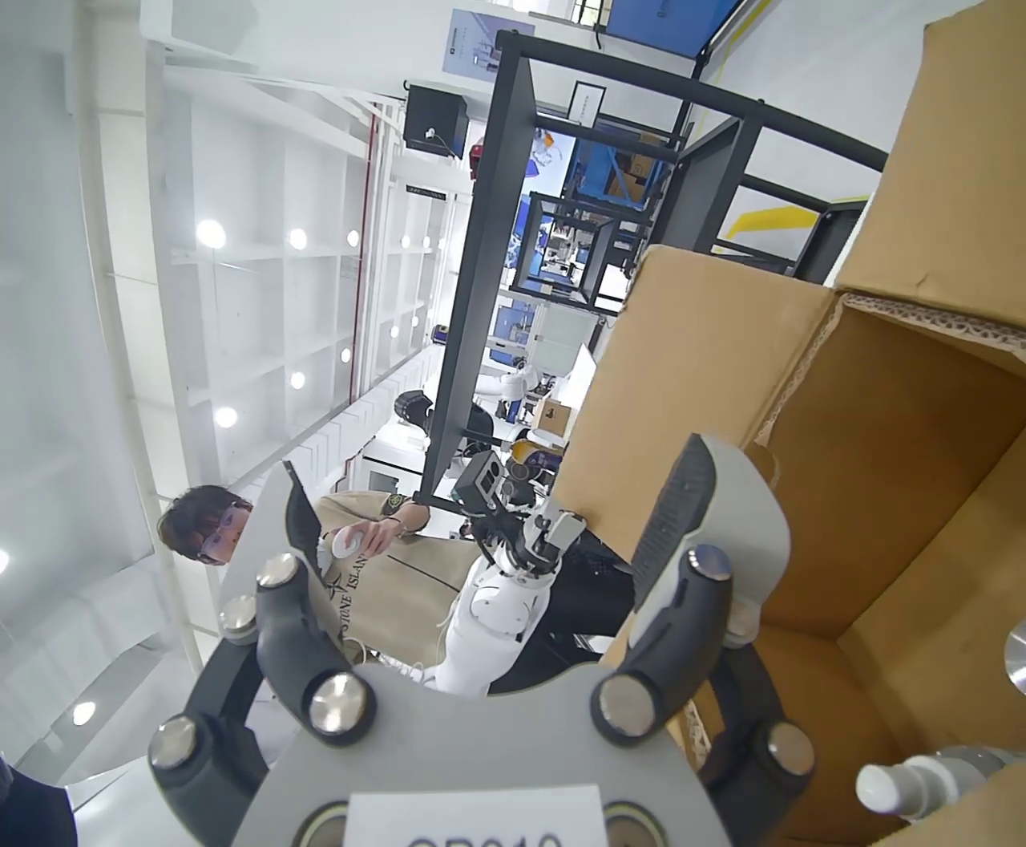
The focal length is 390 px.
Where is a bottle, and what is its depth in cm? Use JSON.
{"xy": [882, 786], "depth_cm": 11.3}
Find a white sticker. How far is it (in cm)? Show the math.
Location: (532, 816)
Edge pixels: (347, 816), (603, 816)
Size in pixels = 603 - 347 = 256 px
Actual size: about 3.1 cm
Depth = focal length * actual size / size in pixels = 390 * 3.1 / 256 = 4.7 cm
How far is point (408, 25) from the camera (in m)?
2.417
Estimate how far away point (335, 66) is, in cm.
258.9
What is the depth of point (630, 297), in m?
0.261
